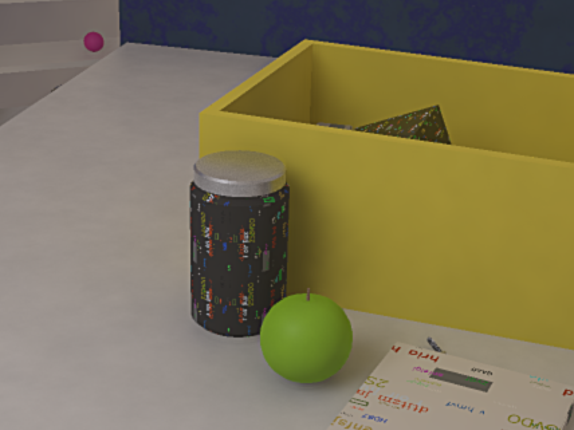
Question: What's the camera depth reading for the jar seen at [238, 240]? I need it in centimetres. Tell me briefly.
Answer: I'd say 90.1 centimetres.

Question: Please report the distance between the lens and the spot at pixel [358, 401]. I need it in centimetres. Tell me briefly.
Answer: 83.2 centimetres from the camera.

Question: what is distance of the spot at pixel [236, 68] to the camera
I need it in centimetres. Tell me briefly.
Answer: About 173.0 centimetres.

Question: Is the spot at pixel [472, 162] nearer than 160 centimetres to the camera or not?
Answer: Yep

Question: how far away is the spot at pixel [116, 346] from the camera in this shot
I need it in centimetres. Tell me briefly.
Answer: About 92.7 centimetres.

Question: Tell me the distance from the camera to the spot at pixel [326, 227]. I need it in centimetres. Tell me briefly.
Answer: Depth: 97.3 centimetres.

